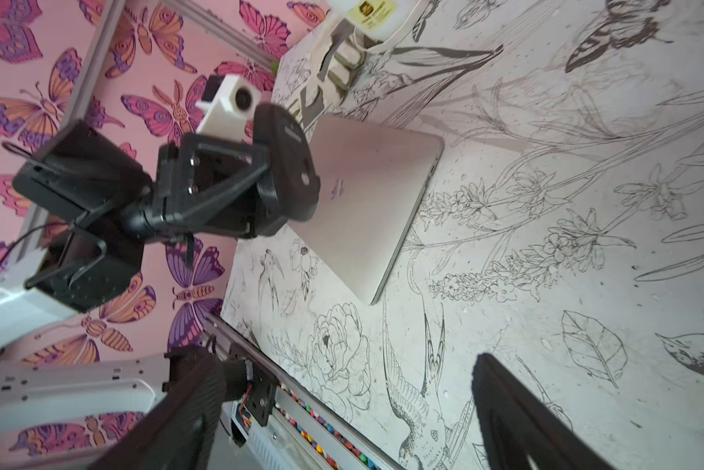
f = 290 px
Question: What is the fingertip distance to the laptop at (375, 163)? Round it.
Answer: 34 cm, roughly.

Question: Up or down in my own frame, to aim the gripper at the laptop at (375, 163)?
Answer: Move down.

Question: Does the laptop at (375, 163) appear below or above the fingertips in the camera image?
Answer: In the camera image, the laptop at (375, 163) is above the fingertips.

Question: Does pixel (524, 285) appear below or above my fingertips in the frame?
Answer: In the frame, pixel (524, 285) is above the fingertips.

